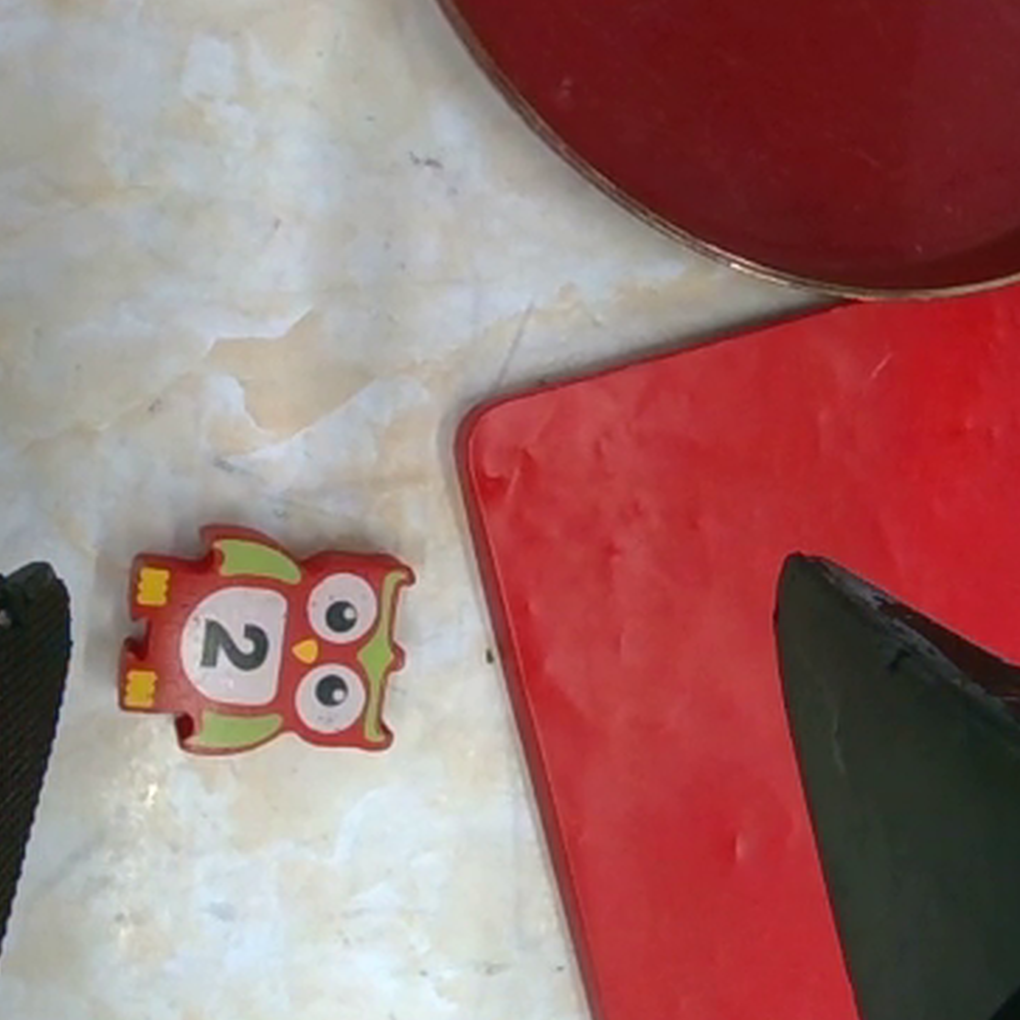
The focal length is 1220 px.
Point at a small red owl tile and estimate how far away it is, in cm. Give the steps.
Location: (265, 656)
Edge pixels: (145, 632), (401, 663)
Apparent size = √((401 − 145)² + (663 − 632)²) = 258 px
True size ≈ 6.4 cm
Distance from the camera = focal length × true size / apparent size = 1220 × 6.4 / 258 = 30.3 cm
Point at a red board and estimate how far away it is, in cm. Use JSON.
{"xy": [869, 434], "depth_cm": 35.2}
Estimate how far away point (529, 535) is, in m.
0.328
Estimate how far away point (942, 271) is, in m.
0.348
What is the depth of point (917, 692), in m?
0.106
